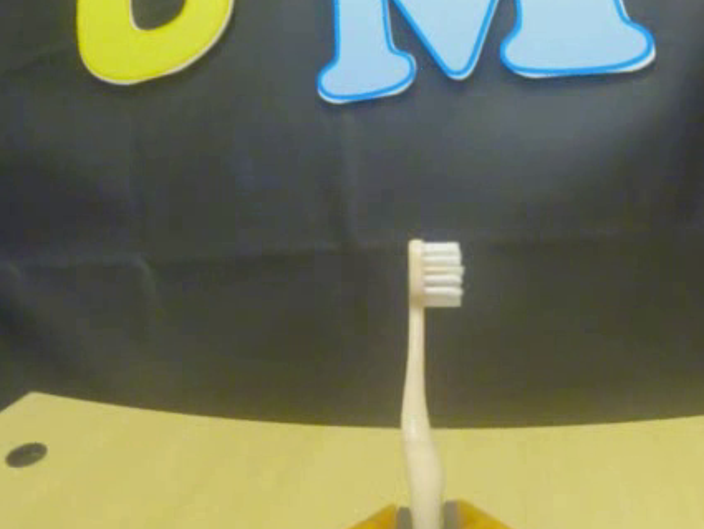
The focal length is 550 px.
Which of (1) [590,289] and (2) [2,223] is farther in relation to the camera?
(2) [2,223]

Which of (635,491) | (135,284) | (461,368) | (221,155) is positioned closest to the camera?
(635,491)

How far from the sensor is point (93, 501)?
39.3 cm

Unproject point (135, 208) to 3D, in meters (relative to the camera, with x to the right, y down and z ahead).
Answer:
(-0.300, -0.088, 0.685)

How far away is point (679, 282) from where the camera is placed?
18.76 inches

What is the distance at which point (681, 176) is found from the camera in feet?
1.478

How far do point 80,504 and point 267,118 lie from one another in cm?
50.7

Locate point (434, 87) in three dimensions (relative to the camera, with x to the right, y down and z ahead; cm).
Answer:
(8.2, -21.2, 52.6)

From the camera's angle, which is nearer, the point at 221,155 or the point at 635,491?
the point at 635,491

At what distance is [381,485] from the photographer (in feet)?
1.300

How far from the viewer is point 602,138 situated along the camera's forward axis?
471 mm

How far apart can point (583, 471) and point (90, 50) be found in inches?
34.40

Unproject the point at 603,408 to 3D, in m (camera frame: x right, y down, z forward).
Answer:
(0.281, 0.185, 0.533)

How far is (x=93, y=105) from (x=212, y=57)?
21.6cm

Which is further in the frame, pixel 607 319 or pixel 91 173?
pixel 91 173

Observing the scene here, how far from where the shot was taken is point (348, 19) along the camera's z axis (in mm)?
551

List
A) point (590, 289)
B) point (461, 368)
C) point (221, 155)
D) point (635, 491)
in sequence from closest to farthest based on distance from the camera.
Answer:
1. point (635, 491)
2. point (590, 289)
3. point (461, 368)
4. point (221, 155)

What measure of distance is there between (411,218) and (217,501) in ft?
1.210

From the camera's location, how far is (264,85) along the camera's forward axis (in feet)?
1.973

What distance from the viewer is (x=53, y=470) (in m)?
0.442

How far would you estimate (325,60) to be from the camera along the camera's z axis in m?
0.570

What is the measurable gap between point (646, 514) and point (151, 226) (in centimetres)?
66.4

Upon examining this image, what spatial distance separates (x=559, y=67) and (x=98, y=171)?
62.0 cm
